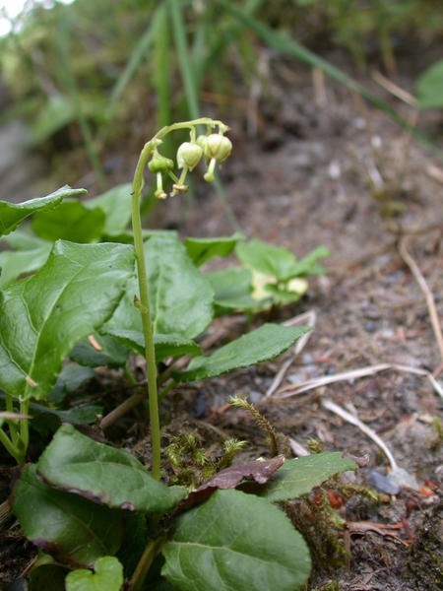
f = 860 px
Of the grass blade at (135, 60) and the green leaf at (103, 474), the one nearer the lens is the green leaf.
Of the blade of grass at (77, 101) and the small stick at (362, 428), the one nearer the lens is the small stick.
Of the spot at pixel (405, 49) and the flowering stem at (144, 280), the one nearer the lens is the flowering stem at (144, 280).
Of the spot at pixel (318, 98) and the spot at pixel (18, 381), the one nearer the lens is the spot at pixel (18, 381).
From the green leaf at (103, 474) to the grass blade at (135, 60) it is 11.7 inches.
